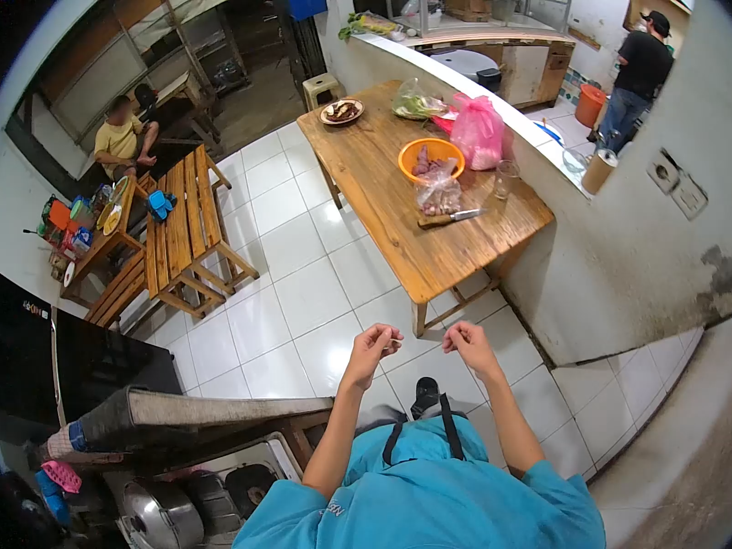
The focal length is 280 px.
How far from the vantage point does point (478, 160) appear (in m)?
0.87

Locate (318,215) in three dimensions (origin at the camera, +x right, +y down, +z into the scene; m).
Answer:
(-0.319, -0.389, 1.822)

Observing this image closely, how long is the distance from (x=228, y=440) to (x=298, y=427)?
0.26m

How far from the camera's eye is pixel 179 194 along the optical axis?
146.1cm

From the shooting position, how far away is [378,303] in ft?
4.89

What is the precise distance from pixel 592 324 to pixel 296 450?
117.8 centimetres

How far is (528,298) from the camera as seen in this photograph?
4.010 ft

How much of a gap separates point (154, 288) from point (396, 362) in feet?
4.53

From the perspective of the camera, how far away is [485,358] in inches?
17.61

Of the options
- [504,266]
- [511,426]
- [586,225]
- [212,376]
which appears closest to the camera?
[511,426]

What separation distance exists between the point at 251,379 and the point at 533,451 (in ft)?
4.84

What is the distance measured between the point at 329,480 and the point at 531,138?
3.517 feet

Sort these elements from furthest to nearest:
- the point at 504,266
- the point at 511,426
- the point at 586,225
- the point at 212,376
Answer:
the point at 212,376
the point at 504,266
the point at 586,225
the point at 511,426

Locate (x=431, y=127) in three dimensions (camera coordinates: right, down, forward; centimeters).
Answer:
(25.8, -60.2, 101.5)

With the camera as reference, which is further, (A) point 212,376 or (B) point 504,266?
(A) point 212,376

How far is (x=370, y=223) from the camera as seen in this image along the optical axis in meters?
0.89

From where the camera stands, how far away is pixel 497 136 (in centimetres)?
76.9

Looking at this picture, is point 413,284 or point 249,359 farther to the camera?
point 249,359

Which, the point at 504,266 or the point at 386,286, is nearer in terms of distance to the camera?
the point at 504,266

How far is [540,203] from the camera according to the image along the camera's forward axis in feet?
2.62

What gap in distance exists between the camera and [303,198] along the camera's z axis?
6.201ft

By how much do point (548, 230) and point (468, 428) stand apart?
0.75 meters

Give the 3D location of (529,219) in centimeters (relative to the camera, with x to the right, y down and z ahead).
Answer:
(52.3, -17.9, 78.1)
